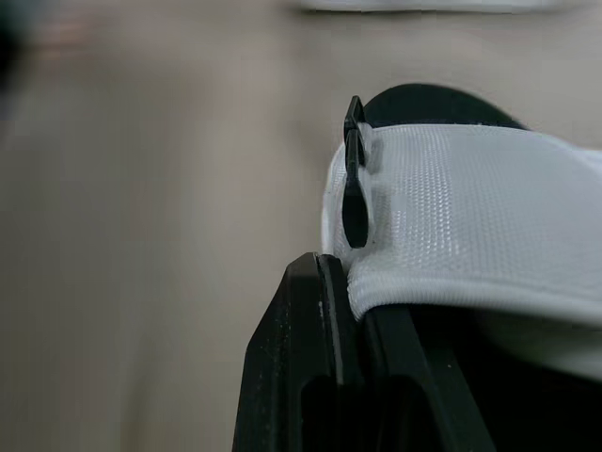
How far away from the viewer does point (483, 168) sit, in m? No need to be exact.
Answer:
0.09 metres
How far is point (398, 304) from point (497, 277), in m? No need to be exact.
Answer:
0.02 metres
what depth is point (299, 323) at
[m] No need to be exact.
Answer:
0.06 metres
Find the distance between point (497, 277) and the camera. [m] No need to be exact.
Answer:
0.06 metres
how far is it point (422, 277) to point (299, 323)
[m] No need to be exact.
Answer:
0.02 metres
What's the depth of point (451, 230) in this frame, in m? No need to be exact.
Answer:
0.07 metres
